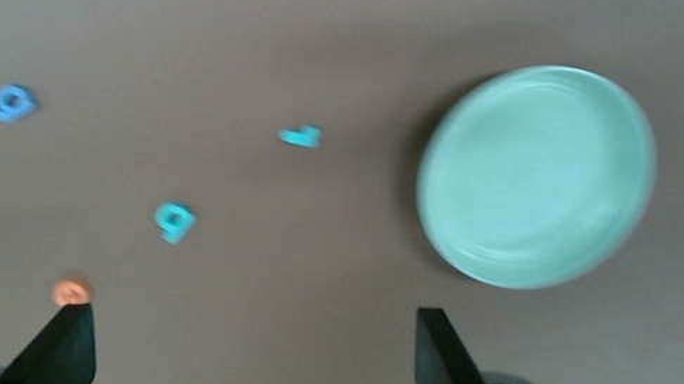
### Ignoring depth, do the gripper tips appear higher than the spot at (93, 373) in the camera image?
Yes.

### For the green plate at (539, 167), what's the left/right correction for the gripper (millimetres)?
Roughly 224 millimetres to the right.

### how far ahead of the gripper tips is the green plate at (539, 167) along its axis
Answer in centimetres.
The green plate at (539, 167) is 30.5 centimetres ahead.

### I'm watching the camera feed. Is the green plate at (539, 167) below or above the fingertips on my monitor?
The green plate at (539, 167) appears above the fingertips in the 2D image.

